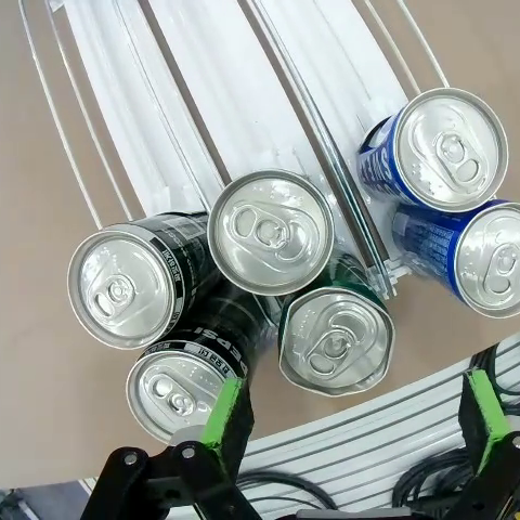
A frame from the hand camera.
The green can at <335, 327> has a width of 5 cm.
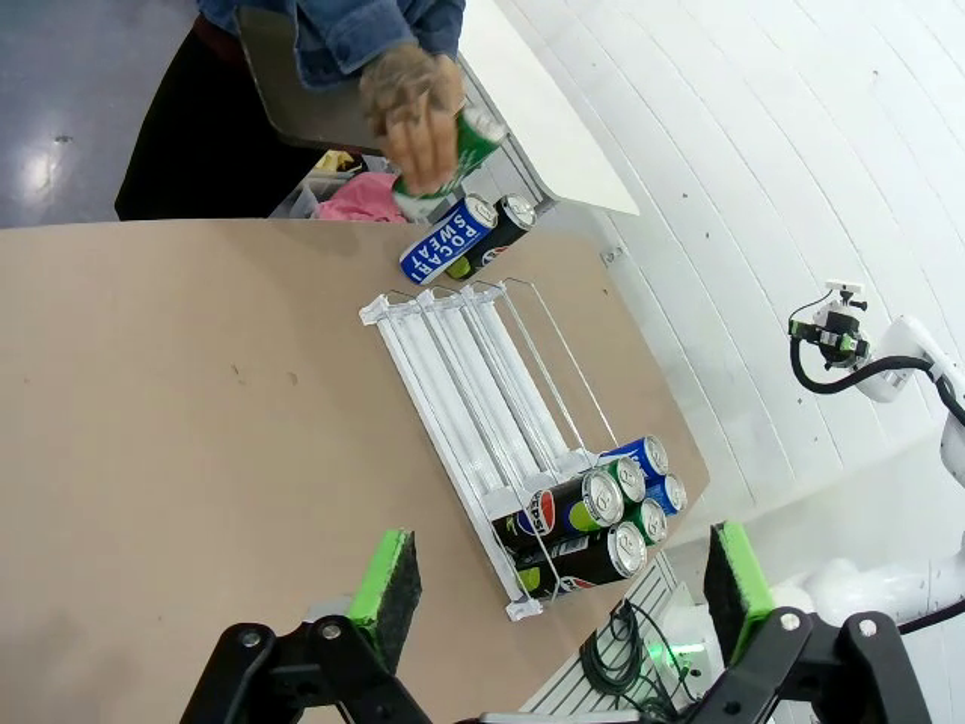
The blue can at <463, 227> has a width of 5 cm.
